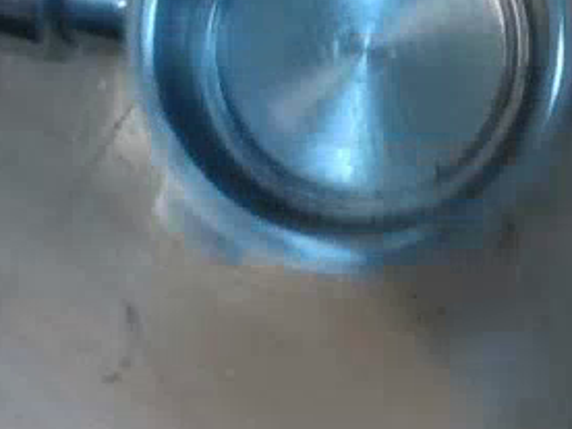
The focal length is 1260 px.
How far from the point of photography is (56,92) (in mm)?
218

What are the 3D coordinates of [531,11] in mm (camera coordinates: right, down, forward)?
(33, -28, 171)

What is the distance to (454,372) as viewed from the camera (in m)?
0.205

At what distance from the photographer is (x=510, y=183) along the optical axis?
6.66 inches

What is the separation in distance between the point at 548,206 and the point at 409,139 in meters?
0.028

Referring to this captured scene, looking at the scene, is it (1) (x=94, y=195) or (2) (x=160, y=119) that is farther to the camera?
(1) (x=94, y=195)

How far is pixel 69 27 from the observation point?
0.656 ft

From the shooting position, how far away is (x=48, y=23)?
0.197 metres

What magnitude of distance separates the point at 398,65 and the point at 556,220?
0.121 ft

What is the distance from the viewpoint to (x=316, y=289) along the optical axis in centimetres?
21.0

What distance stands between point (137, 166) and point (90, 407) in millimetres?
43

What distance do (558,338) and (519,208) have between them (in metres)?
0.022

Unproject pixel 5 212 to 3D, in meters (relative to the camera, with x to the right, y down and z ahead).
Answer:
(-0.048, 0.000, 0.223)

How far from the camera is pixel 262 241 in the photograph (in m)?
0.178

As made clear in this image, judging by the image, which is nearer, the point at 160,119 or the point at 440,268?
the point at 160,119

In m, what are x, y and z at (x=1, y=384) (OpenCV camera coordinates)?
(-0.050, 0.030, 0.227)

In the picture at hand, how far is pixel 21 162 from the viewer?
22.1cm

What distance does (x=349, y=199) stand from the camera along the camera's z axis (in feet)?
0.615

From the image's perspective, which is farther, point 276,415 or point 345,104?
point 276,415

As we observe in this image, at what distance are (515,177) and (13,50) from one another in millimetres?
89

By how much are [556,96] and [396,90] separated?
0.031 meters
